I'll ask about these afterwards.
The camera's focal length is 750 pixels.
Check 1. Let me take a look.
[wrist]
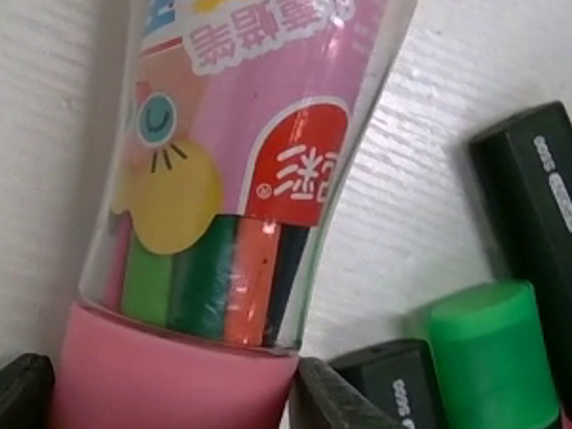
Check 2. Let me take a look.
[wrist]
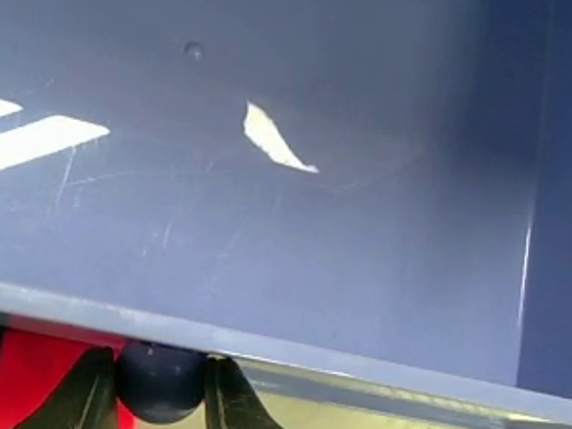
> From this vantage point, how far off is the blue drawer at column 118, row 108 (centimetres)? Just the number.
18.8
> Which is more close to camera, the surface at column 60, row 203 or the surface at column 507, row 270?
surface at column 60, row 203
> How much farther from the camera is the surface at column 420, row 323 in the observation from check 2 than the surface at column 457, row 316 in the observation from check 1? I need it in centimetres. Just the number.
4.2
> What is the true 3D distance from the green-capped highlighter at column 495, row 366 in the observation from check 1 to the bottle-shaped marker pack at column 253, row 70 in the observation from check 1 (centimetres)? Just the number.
9.0
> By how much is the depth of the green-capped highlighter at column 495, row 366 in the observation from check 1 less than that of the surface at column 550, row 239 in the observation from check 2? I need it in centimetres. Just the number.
5.2
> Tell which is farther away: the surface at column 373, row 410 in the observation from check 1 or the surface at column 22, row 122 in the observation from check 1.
surface at column 22, row 122 in the observation from check 1
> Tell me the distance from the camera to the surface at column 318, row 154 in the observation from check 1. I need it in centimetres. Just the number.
12.4
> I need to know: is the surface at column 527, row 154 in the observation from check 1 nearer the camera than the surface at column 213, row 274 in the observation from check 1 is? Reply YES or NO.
NO.
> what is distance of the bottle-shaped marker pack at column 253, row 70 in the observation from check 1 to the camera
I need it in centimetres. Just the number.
11.8
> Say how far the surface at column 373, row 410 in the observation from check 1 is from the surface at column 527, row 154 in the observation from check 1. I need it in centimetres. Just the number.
8.5
